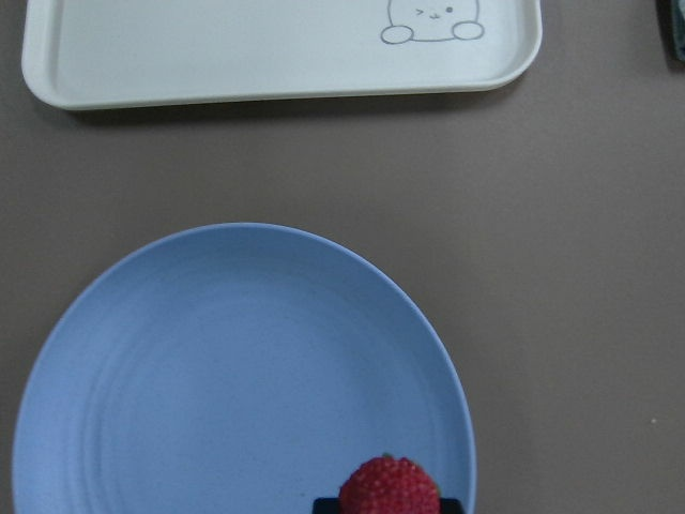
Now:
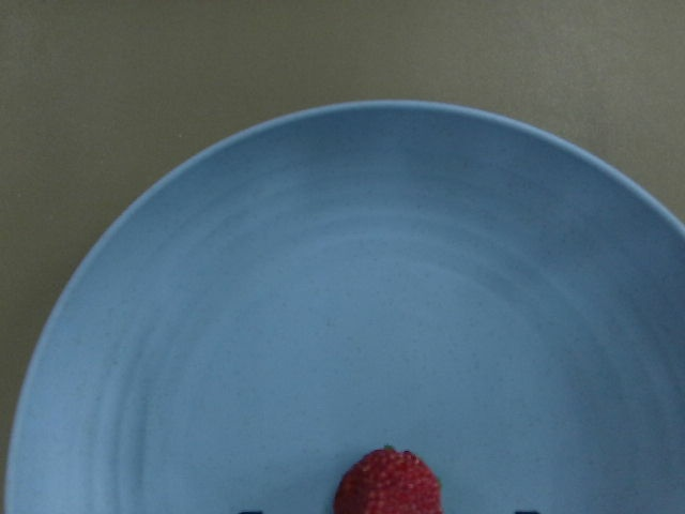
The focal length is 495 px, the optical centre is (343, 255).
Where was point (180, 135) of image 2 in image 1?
[114, 233]
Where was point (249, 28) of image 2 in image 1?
[158, 156]
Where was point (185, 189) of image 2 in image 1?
[115, 281]
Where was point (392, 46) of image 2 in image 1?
[254, 168]
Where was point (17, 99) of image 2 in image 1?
out of view
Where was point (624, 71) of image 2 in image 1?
[402, 182]
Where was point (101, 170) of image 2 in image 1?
[60, 260]
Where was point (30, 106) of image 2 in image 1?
[7, 215]
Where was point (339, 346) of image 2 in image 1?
[223, 373]
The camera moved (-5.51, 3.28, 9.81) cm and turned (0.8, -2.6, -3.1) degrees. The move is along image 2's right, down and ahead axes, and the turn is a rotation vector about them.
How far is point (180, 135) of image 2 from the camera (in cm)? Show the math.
Same point in image 1: (114, 233)
Lens distortion: small
With the camera's turn undone = (114, 233) rotated by (-0.8, 2.6, 3.1) degrees = (142, 229)
Shift in y = 229 - 135 = 94 px
Pixels from centre = 229 - 255 = -26 px
Depth = (focal length · move down - pixels from centre · move ahead) / shift = (495 · 3.28 - (-26) · 9.81) / 94 = (1623.6 - (-255.06)) / 94 = 1878.66 / 94 = 20.0 cm
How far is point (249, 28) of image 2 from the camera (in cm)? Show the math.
Same point in image 1: (158, 156)
Lens distortion: small
With the camera's turn undone = (158, 156) rotated by (-0.8, 2.6, 3.1) degrees = (189, 156)
Shift in y = 156 - 28 = 128 px
Pixels from centre = 156 - 255 = -99 px
Depth = (focal length · move down - pixels from centre · move ahead) / shift = (495 · 3.28 - (-99) · 9.81) / 128 = (1623.6 - (-971.19)) / 128 = 2594.79 / 128 = 20.3 cm
